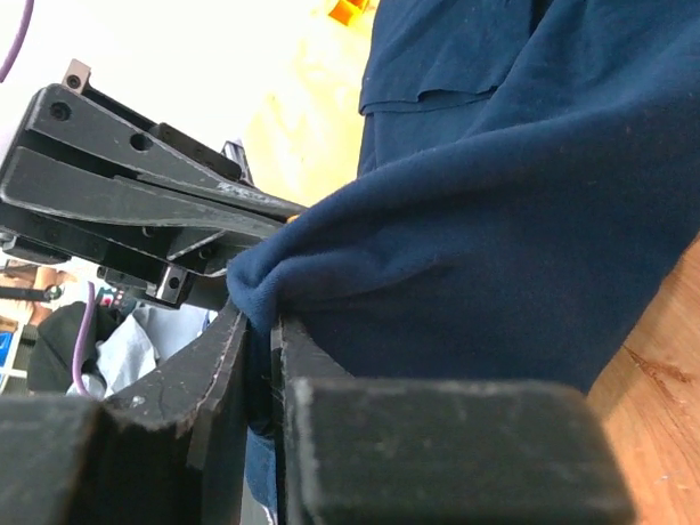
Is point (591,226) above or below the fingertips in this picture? above
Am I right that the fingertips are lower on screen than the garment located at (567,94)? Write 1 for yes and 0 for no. 1
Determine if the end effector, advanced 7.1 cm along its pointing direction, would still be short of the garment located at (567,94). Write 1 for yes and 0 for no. 1
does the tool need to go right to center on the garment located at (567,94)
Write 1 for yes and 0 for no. 1
